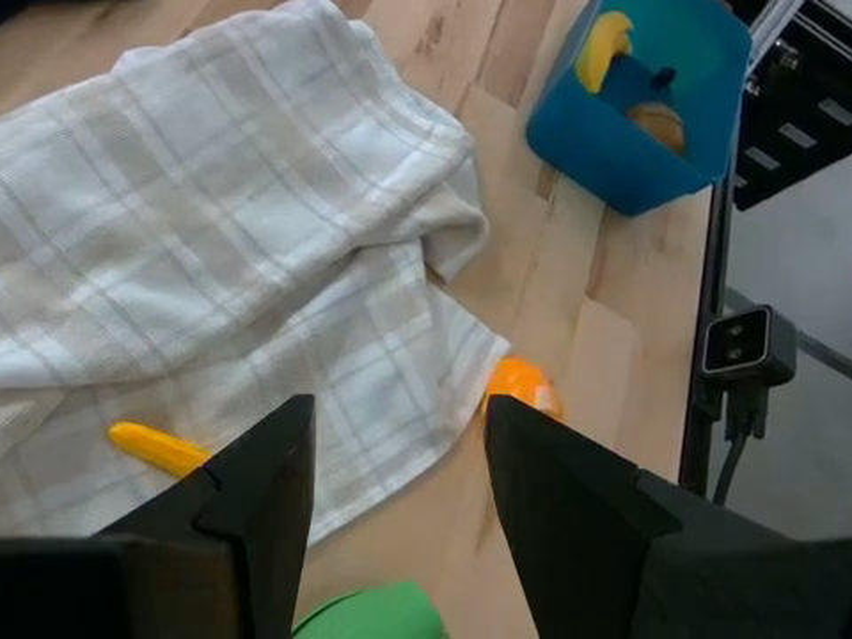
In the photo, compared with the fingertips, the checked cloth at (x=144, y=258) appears higher.
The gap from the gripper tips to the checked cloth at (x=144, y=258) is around 8.2 inches.
